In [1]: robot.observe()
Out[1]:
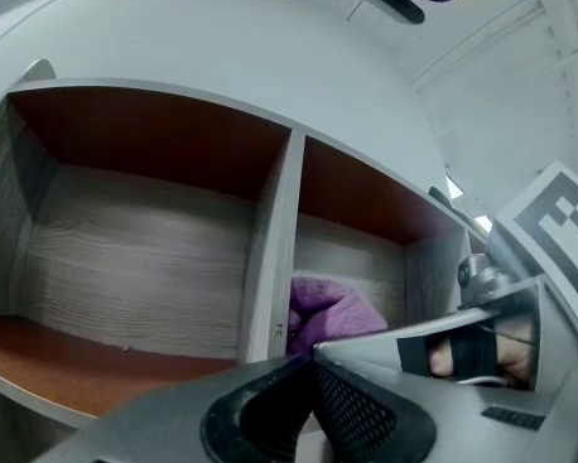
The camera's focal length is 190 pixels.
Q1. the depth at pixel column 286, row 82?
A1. Roughly 0.384m from the viewpoint.

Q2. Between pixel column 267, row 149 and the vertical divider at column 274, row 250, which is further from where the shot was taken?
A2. Pixel column 267, row 149 is deeper.

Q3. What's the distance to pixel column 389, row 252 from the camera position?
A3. Maybe 0.335m.

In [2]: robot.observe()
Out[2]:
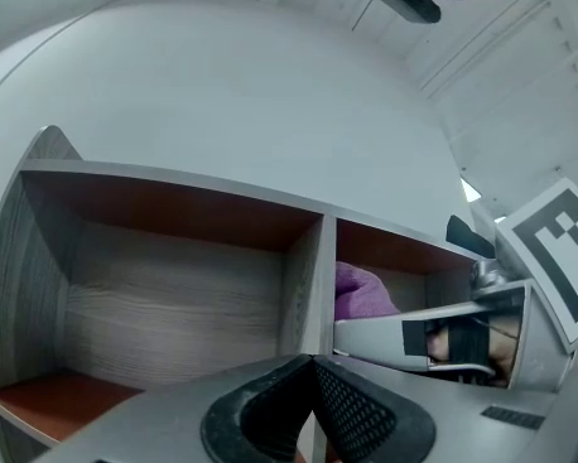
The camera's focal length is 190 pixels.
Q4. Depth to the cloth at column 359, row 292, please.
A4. Its depth is about 0.134m.

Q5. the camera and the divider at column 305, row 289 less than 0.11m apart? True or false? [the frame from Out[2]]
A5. false

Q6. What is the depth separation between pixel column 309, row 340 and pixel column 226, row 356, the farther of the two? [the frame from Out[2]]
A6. My estimate is 0.072m.

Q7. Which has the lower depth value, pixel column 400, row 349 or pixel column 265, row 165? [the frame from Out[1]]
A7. Pretty sure it's pixel column 400, row 349.

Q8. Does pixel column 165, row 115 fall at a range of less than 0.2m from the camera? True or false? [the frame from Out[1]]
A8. true

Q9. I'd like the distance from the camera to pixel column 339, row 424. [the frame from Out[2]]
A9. It's 0.058m away.

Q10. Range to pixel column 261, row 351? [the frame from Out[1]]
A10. It's 0.099m away.

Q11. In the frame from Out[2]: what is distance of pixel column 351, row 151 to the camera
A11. The depth is 0.402m.

